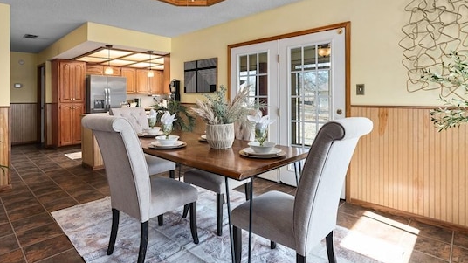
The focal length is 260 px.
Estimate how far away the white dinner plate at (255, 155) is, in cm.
165.1
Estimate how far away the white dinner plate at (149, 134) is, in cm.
253.3
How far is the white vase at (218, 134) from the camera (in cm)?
186.5
